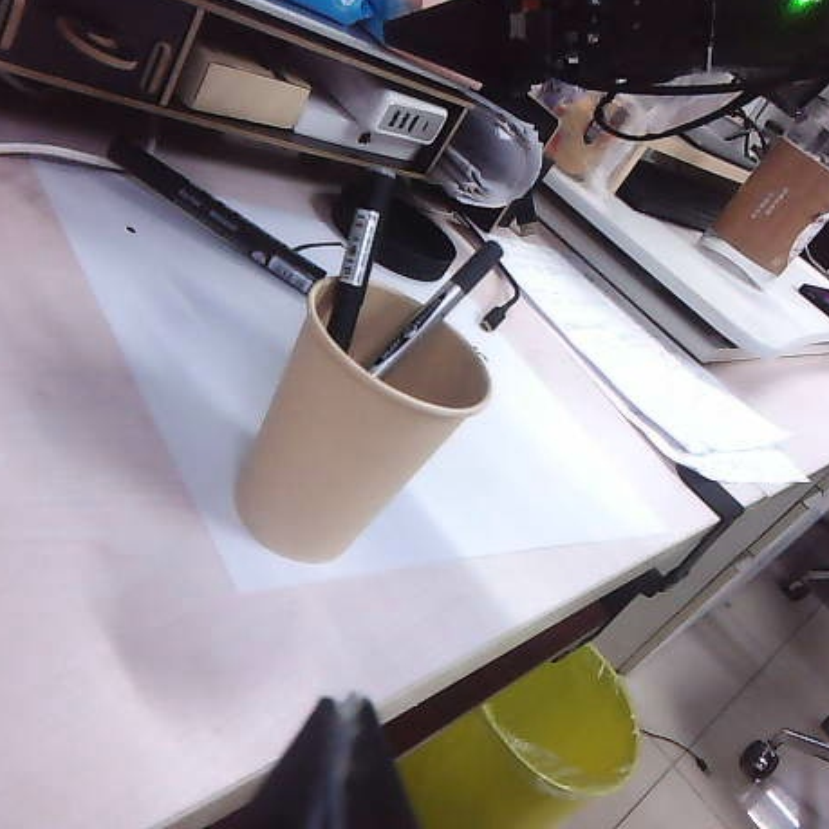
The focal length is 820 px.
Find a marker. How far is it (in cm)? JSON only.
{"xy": [488, 255], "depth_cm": 31.8}
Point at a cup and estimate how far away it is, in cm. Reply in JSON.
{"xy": [347, 436], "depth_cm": 27.6}
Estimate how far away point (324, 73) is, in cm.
58.7
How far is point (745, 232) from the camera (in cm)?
96.0
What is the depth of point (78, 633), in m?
0.248
